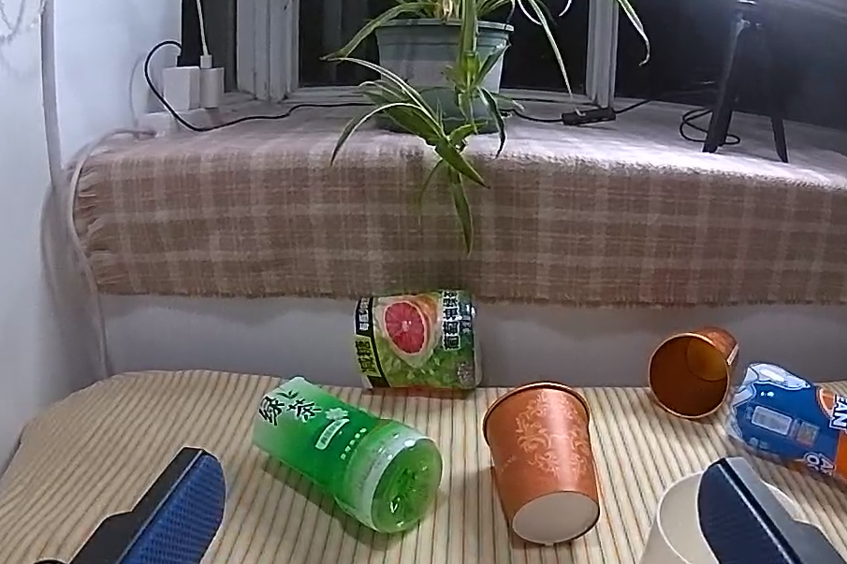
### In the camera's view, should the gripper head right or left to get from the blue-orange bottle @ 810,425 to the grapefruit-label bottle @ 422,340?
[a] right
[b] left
b

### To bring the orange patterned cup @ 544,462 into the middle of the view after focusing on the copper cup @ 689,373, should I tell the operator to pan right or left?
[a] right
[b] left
b

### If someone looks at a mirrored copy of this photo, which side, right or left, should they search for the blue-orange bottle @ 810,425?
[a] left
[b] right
a

